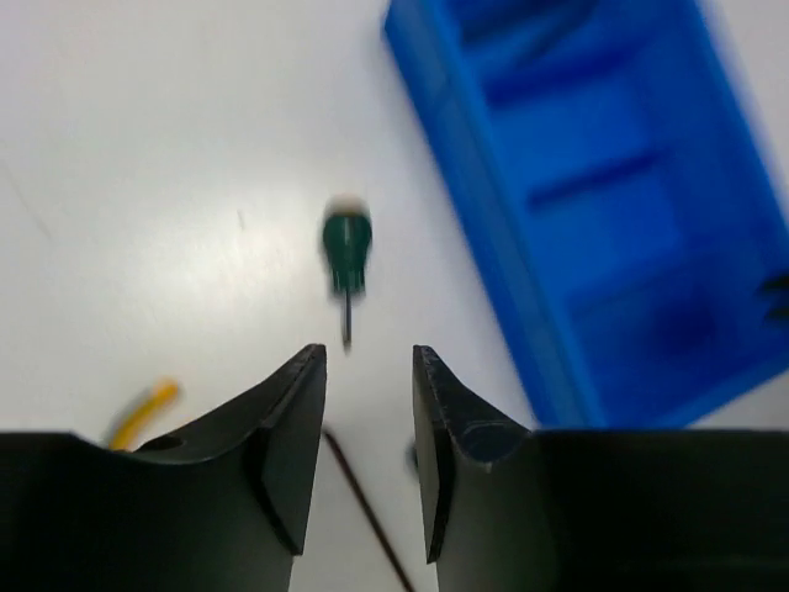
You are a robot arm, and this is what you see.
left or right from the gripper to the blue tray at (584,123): Right.
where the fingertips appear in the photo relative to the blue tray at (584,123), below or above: Below.
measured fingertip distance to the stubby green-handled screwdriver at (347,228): 18.9 cm.
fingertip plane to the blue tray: 29.4 cm.
